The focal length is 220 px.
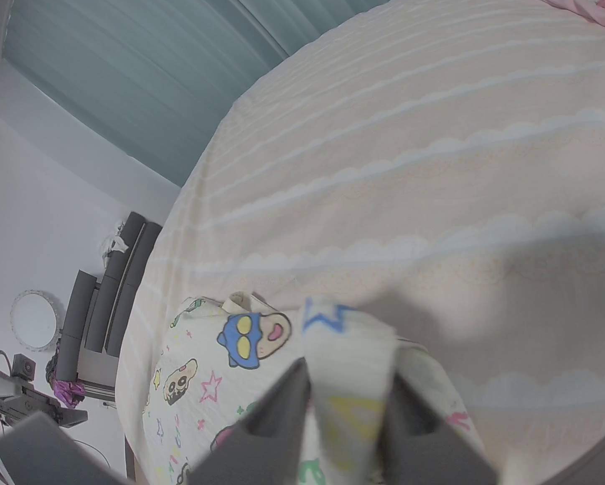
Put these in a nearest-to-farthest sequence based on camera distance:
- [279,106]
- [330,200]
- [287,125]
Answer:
[330,200] < [287,125] < [279,106]

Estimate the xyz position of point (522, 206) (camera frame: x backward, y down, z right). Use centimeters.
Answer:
(-7.8, -2.0, 11.4)

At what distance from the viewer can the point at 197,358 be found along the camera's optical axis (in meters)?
0.137

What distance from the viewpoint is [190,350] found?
147 millimetres

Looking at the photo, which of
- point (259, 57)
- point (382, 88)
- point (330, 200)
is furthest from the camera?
point (259, 57)

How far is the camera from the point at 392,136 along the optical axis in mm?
167

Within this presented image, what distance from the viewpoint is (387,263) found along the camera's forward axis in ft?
0.399

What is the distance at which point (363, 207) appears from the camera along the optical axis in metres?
0.154

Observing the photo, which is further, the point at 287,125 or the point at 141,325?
the point at 141,325

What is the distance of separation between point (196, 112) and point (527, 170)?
1758 mm

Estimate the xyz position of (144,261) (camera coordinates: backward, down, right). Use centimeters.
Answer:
(-170.1, 15.8, -139.5)

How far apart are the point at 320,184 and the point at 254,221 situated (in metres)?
0.094

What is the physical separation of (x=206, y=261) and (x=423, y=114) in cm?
30.9

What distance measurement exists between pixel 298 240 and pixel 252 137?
13.64 inches

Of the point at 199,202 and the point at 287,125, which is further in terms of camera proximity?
the point at 199,202

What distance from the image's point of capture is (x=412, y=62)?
0.673 feet

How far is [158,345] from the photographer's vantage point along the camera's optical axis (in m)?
0.305

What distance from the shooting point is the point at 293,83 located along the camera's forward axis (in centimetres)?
48.0

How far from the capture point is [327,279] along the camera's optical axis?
5.80 inches

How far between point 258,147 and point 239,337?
346mm

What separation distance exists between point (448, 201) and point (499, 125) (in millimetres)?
77

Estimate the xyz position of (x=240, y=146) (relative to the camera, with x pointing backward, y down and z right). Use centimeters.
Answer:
(-45.9, -21.2, -14.2)

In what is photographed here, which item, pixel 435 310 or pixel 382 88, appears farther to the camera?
pixel 382 88
